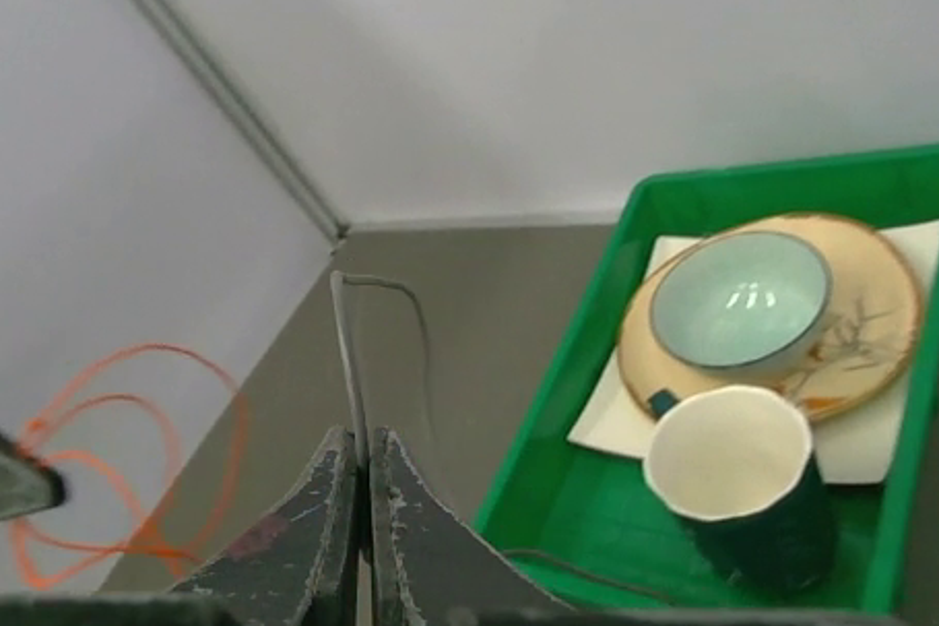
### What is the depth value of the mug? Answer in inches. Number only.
16.3

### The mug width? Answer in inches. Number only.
2.9

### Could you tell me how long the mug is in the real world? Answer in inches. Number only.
4.4

